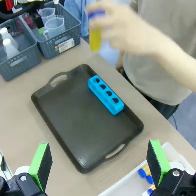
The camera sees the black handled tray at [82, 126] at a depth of sixty-seven centimetres.
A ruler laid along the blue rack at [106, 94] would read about eighteen centimetres.
